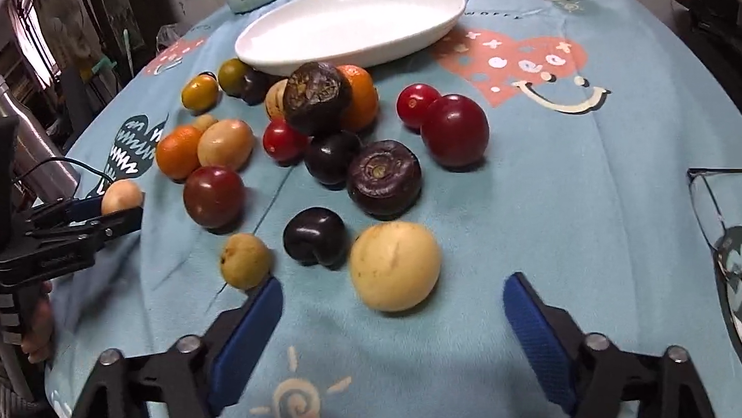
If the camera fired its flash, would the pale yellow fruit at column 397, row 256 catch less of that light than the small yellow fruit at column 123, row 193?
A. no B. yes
A
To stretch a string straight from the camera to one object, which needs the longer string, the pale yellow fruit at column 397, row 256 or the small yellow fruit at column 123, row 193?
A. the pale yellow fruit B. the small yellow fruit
B
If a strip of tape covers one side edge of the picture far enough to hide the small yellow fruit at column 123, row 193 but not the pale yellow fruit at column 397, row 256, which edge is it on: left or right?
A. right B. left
B
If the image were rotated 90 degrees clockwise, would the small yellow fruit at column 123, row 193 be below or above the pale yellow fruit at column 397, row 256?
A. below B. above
B
